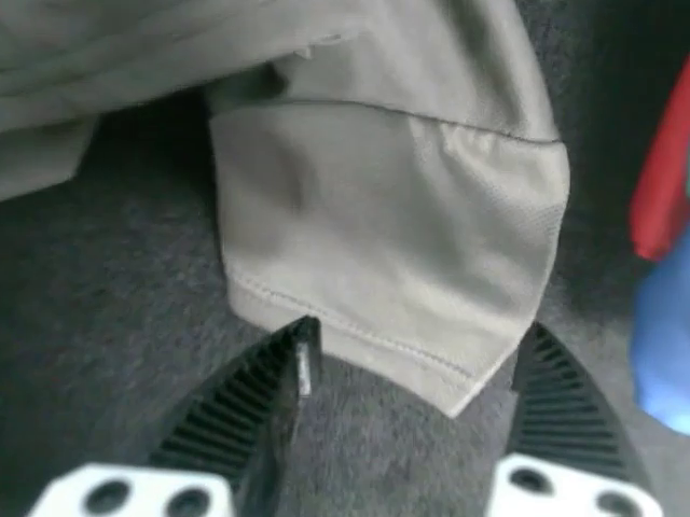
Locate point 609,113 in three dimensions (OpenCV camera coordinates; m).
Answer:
(0.093, -0.048, 0.170)

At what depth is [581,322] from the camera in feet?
0.603

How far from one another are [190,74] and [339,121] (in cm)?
5.2

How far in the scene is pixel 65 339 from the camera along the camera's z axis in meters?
0.184

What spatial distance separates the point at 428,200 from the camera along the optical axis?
17.6 centimetres

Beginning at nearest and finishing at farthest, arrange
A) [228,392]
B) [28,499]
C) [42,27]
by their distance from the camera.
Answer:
[228,392] < [42,27] < [28,499]

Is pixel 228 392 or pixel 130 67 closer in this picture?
pixel 228 392

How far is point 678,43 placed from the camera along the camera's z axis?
166 millimetres

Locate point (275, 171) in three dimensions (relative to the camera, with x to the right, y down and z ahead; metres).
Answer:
(-0.023, -0.028, 0.173)

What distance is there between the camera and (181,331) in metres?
0.184

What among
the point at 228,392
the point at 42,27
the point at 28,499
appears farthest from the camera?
the point at 28,499

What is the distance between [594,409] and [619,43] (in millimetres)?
133

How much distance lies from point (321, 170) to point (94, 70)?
8.3 centimetres

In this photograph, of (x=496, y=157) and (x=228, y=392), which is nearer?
(x=228, y=392)

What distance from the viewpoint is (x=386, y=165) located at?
0.173 metres

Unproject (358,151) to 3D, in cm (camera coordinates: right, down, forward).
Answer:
(0.7, -3.5, 17.2)

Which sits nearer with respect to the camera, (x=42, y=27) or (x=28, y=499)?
(x=42, y=27)

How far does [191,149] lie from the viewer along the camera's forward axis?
172mm

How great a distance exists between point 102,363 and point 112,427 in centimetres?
2.6

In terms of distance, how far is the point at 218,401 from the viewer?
0.097 metres

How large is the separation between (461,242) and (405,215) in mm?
23

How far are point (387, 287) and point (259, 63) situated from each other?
0.090 meters

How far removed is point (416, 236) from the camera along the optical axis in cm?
17.8
